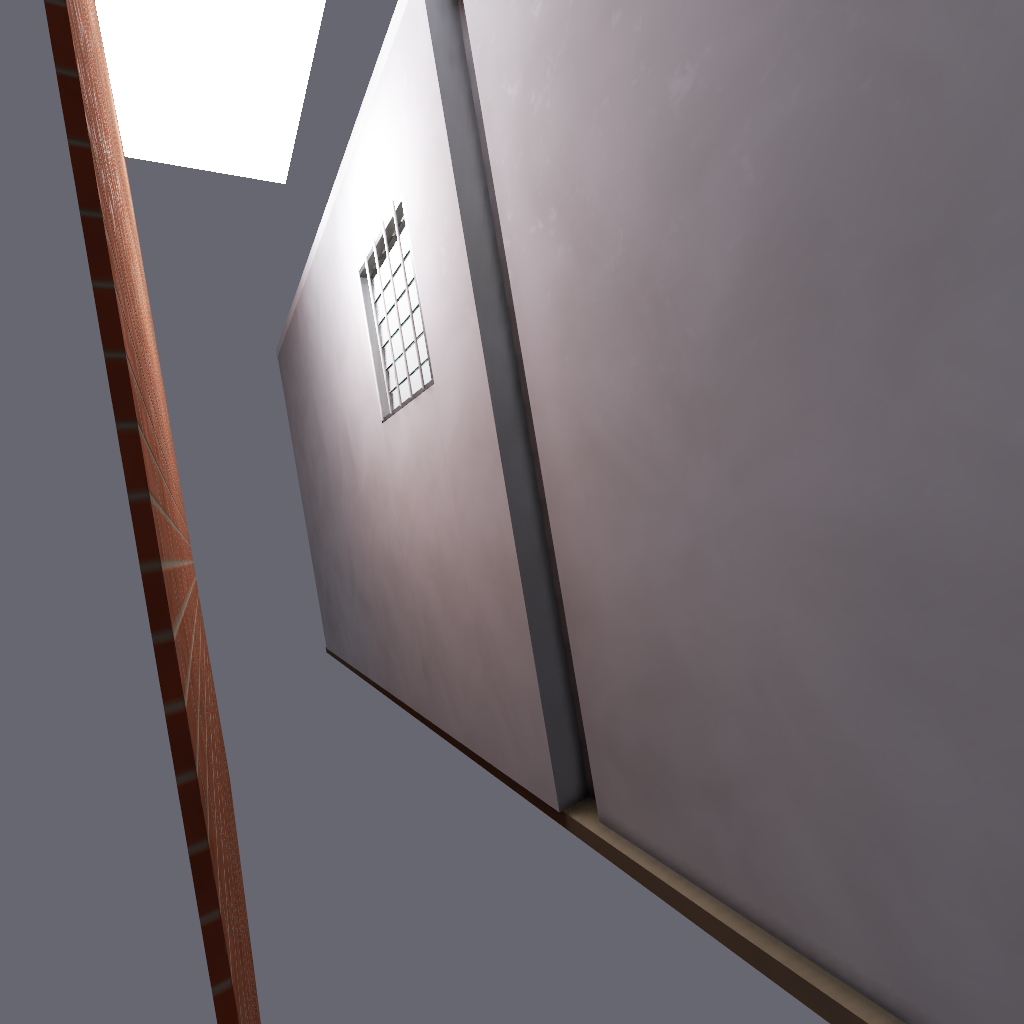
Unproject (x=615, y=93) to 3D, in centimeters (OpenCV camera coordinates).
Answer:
(19.9, -80.6, 100.2)

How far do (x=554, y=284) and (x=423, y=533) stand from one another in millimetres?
1119

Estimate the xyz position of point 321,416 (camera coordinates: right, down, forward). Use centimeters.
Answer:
(-117.9, -59.1, 322.3)

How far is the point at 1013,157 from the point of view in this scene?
0.56 metres

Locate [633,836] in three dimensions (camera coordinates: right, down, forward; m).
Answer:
(0.299, 0.799, 1.283)

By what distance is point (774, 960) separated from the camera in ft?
3.05

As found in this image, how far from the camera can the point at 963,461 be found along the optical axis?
0.63 metres

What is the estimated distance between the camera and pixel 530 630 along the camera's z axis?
1.47 meters

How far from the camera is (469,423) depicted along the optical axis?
159.3cm

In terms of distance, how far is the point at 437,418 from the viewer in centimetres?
178.4

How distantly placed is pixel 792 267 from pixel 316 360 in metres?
2.89

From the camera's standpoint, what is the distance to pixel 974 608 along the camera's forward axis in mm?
646

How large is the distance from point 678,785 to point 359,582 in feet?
7.44

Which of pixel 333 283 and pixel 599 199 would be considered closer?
pixel 599 199

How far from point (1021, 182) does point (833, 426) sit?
0.31 meters

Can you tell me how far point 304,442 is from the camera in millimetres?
3787

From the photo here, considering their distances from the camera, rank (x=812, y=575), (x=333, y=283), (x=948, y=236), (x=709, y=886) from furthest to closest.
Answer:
(x=333, y=283), (x=709, y=886), (x=812, y=575), (x=948, y=236)

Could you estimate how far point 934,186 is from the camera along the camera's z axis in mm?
620

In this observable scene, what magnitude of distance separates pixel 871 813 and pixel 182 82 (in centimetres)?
341.6

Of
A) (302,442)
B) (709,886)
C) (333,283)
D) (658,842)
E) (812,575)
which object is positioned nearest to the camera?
(812,575)

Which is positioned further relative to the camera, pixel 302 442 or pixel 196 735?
pixel 302 442

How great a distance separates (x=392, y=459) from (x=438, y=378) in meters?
0.61

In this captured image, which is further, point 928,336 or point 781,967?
point 781,967
